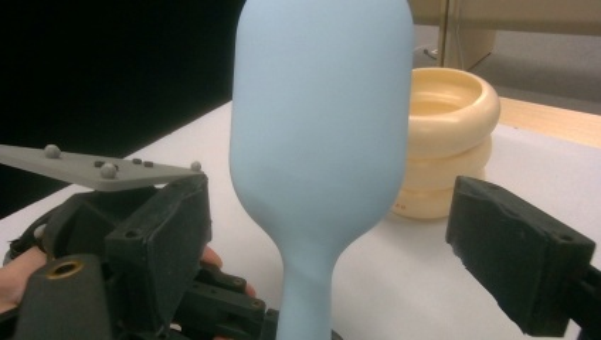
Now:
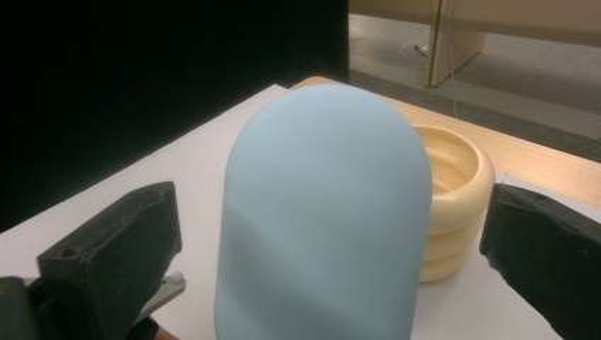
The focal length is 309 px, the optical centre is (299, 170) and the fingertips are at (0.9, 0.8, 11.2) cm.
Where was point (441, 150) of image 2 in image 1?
[444, 93]
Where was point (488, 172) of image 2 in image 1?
[494, 100]
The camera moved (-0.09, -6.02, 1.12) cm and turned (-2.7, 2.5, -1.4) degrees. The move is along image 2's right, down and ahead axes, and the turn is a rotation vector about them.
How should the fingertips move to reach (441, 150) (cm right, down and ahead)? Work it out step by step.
Match in image 1: (444, 93)
Lens distortion: small
Without the rotation = (444, 93) rotated by (2.7, -2.5, 1.4) degrees = (432, 82)
Shift in y = 82 − 150 = -68 px
Pixels from centre = 82 − 170 = -88 px
Depth = (focal length × move down − pixels from centre × move ahead) / shift = (309 × (-6.02) − (-88) × 1.12) / (-68) = (-1860.18 − (-98.56)) / (-68) = -1761.62 / (-68) = 25.9 cm
Right of the camera = (x − centre x) × depth / focal length = (441 − 299) × 25.9 / 309 = 11.9 cm
Down from the camera = (y − centre y) × depth / focal length = (150 − 170) × 25.9 / 309 = -1.7 cm
From the fingertips = (right, down, depth) − fingertips = (11.9, -1.7, 25.9) − (0.9, 0.8, 11.2) = (11.0, -2.5, 14.7) cm
Would the fingertips close on that exact spot? no
